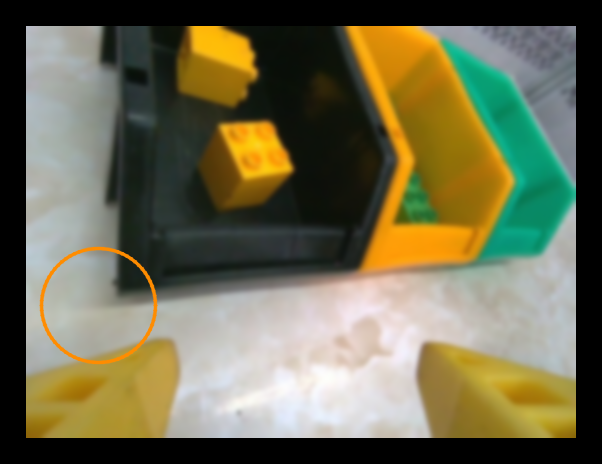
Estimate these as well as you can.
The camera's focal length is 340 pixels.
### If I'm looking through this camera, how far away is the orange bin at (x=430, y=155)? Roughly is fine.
11 inches

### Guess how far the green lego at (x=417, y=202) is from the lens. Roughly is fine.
10 inches

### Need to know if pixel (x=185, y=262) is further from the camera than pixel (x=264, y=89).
no

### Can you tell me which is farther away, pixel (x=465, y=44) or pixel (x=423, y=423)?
pixel (x=465, y=44)

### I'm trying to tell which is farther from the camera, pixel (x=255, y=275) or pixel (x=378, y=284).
pixel (x=378, y=284)

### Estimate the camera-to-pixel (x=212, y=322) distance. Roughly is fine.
7 inches

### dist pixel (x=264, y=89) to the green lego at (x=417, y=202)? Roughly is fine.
6 inches

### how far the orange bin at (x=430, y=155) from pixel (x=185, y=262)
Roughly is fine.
9 inches

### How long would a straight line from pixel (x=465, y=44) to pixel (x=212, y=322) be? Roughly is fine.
25 inches

